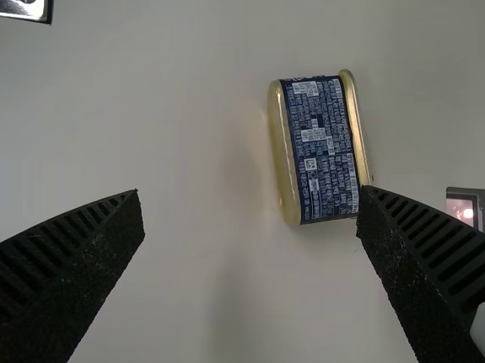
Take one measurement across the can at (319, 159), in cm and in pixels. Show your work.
Real size ~ 9.3 cm
Opposite edges: (307, 77), (329, 220)
Apparent size = sqrt((329 - 307)**2 + (220 - 77)**2) = 145 px
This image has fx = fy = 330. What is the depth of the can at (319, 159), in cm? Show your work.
Depth = focal length * real size / apparent size = 330 * 9.3 / 145 = 21.2 cm
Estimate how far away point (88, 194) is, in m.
0.231
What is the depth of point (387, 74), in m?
0.278
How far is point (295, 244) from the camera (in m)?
0.255
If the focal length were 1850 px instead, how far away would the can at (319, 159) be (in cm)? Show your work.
Depth = focal length * real size / apparent size = 1850 * 9.3 / 145 = 118.7 cm
